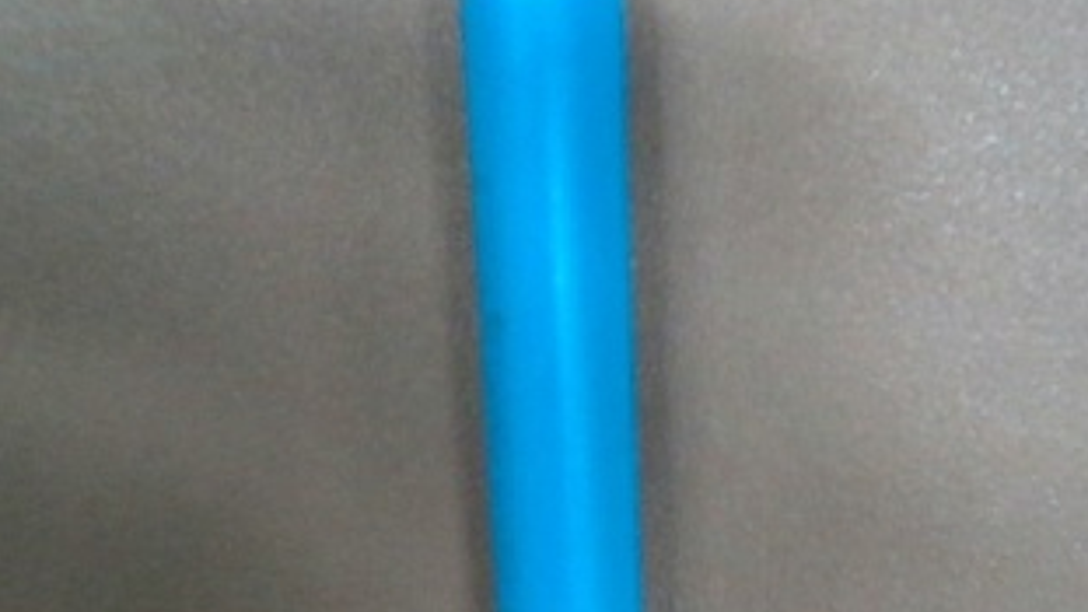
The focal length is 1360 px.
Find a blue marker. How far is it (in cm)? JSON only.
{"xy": [547, 71], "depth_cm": 12.2}
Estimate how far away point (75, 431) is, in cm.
14.5
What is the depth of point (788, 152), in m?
0.137
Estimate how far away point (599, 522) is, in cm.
13.3
